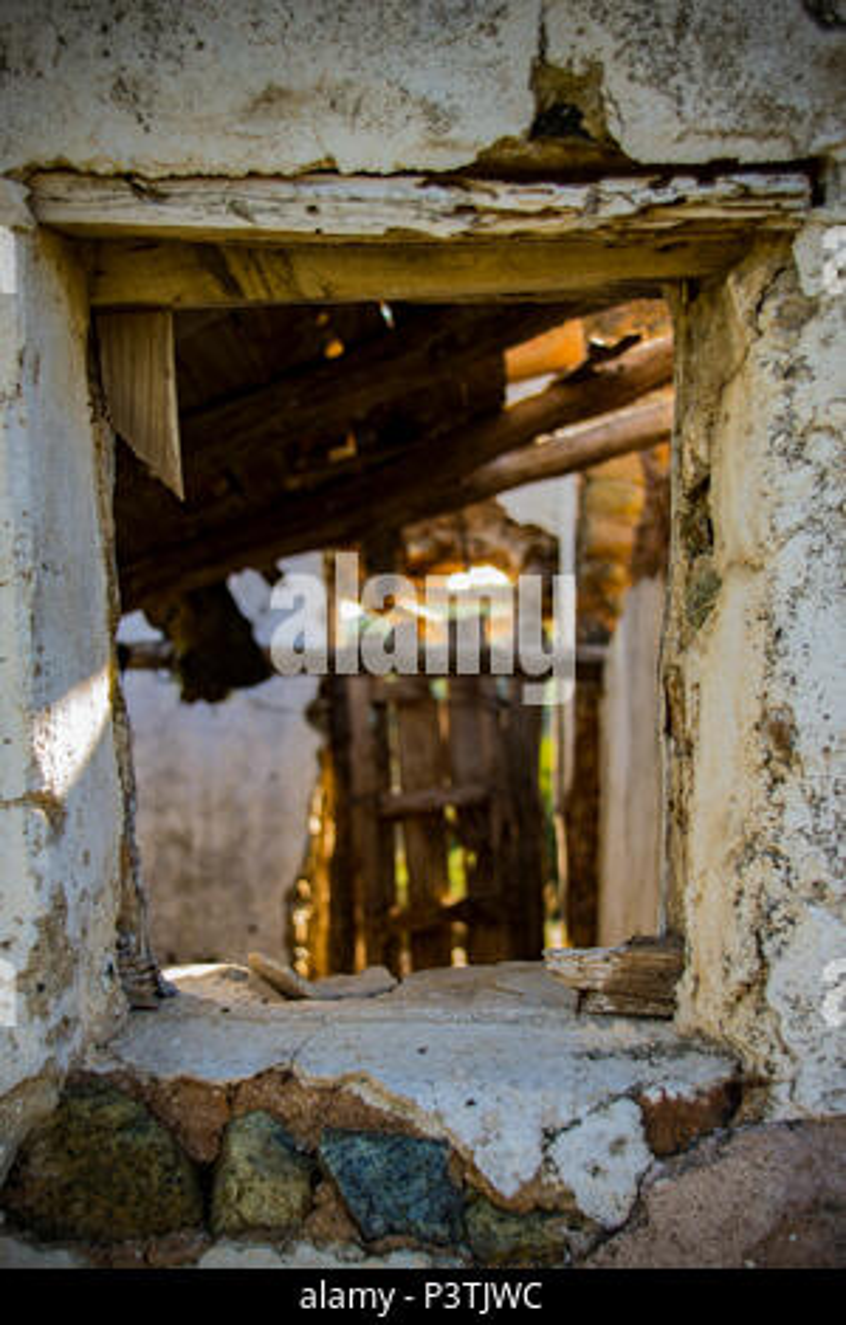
how long is the reddish stone @ (686,1117)
In meters, please.
=> 0.12 meters
What would the wooden slat @ (396,272) measure tip to tip (meters)?
=> 0.85 meters
Distance from the reddish stone @ (686,1117) to the broken wooden plank @ (407,204) (meters)?
=> 1.16 meters
What's your best estimate of how long the green stone @ (396,1185) is (meters)?
=> 0.20 meters
